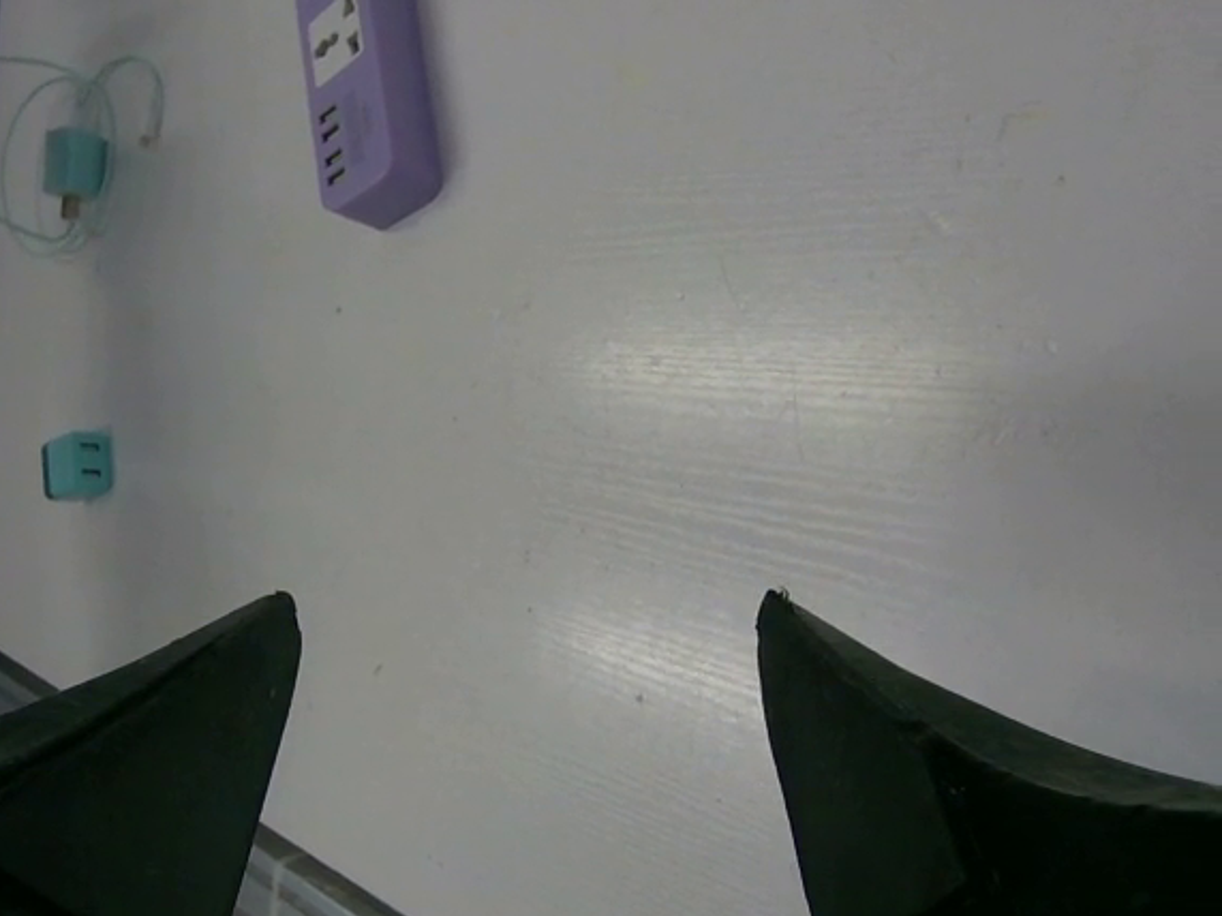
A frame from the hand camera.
1. Locate the teal charger block at (78, 461) first; is the plug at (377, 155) on its left or right side in the image?
1: left
2: right
2
2. Down or up: in the picture, where is the plug compared with the teal charger block at (78, 461)?
1: up
2: down
1
3. Is the teal charger block at (78, 461) narrow enough for fingers limited to a 2 centimetres opening?
1: No
2: Yes
1
4. To reach where the teal charger block at (78, 461) sits, must the plug move closer to the camera or farther from the camera?
1: closer
2: farther
2
